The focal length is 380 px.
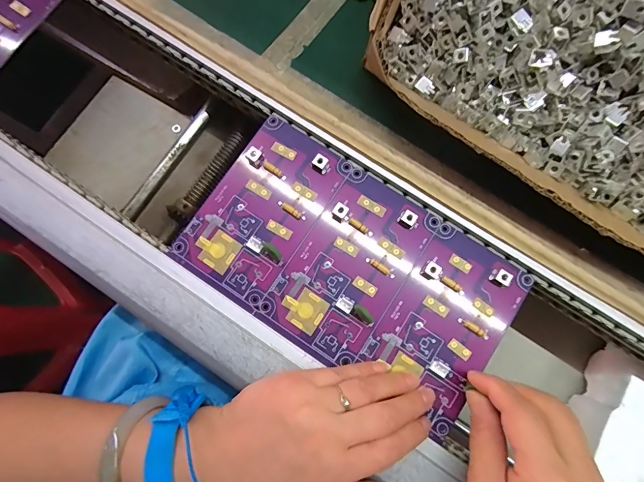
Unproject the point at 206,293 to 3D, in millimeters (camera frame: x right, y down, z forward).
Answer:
(-88, 40, 288)

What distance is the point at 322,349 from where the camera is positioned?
285 mm

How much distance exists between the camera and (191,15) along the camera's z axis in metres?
0.328

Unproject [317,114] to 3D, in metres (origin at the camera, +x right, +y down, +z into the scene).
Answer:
(-0.004, -0.103, 0.308)

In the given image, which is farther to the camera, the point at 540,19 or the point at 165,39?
the point at 165,39

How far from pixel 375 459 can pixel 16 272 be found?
1359mm

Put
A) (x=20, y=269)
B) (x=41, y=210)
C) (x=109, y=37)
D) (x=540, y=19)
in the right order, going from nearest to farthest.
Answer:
(x=540, y=19)
(x=41, y=210)
(x=109, y=37)
(x=20, y=269)

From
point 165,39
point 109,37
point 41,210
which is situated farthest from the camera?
point 109,37

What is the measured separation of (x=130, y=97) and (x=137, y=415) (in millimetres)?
355

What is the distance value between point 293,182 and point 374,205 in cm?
6.9

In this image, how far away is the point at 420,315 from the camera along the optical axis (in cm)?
29.1

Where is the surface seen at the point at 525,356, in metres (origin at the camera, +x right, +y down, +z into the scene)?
(0.224, 0.127, 0.415)

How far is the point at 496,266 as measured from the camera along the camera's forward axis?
0.296 meters

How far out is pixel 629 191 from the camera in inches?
10.05

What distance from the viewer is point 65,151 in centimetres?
43.9

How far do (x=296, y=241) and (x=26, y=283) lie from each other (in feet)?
4.152

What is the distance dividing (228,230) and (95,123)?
10.67 inches

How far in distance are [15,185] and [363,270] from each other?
11.40 inches

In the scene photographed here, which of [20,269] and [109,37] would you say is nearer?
[109,37]

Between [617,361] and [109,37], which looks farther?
[109,37]

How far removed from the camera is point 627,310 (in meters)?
0.281

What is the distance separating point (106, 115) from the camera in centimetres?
44.3

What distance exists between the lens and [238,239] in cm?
30.1
